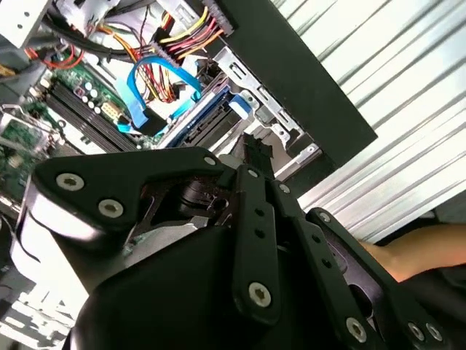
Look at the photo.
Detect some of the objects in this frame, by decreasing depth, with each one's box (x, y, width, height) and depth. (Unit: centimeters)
green motherboard: [0, 120, 46, 83], 39.2 cm
black RAM module: [45, 81, 92, 71], 35.1 cm
green motherboard: [54, 63, 75, 59], 34.3 cm
blue flat cable: [117, 123, 15, 10], 32.4 cm
multicolored wire bundle: [99, 7, 77, 96], 30.6 cm
multicolored wire bundle: [159, 7, 65, 53], 17.0 cm
blue flat cable: [114, 78, 34, 50], 16.0 cm

